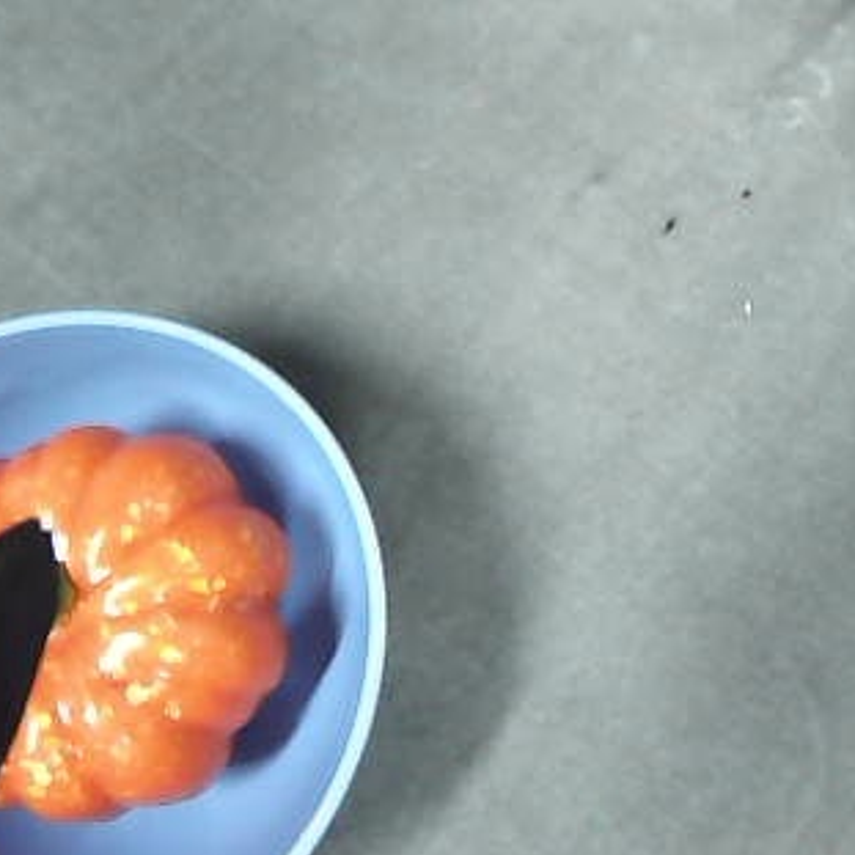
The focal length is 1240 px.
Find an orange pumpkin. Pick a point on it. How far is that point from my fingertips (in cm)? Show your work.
Where the fingertips would meet: pixel (521, 554), depth ~ 12.3 cm
Orange pumpkin: pixel (169, 639), depth ~ 24.5 cm
Ahead = object depth - fingertip depth = 24.5 - 12.3 = 12.2 cm
Right of the fingertips ~ -6.8 cm
Down from the fingertips ~ 4.6 cm
Straight-line distance = sqrt(ahead**2 + right**2 + down**2) = sqrt(12.2**2 + (-6.8)**2 + 4.6**2) = 14.7 cm
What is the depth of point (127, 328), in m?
0.268
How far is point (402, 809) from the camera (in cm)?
28.5
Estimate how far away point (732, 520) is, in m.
0.303
